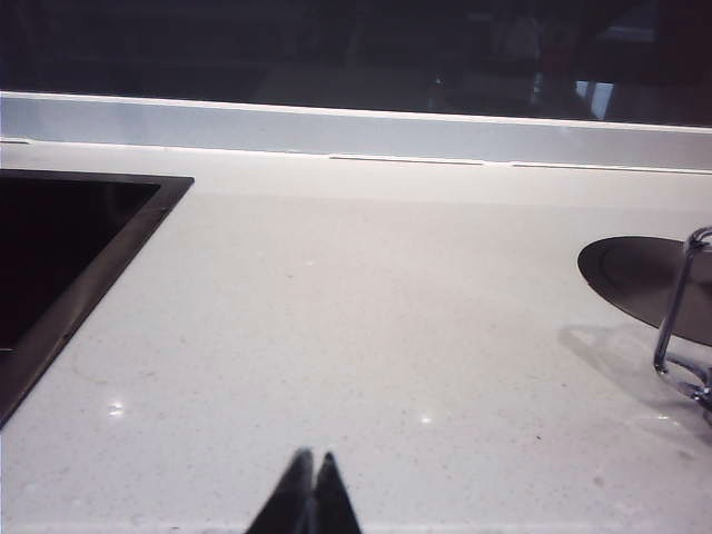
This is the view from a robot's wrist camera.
(1) Kindly provide the distance between point <136, 138> and point <137, 422>. Report lengths in inches.
Solution: 19.0in.
(2) Kindly provide the distance between point <203, 190> and point <551, 456>. Report lengths in inches.
Solution: 15.8in.
(3) Kindly provide the distance between point <536, 157> and point <521, 452>. Report lengths in inches.
Solution: 19.6in.
(4) Compute the depth of point <137, 422> in camera coordinates. Report lengths in inches.
Solution: 9.3in.
(5) how far away is point <521, 452> from the camera in this shot
Report lengths in inches.
Solution: 9.2in.
(6) Find the depth of point <536, 157>. Report lengths in inches.
Solution: 25.6in.
(7) How far does the camera sit from point <551, 456>? Report lengths in inches.
Solution: 9.2in.
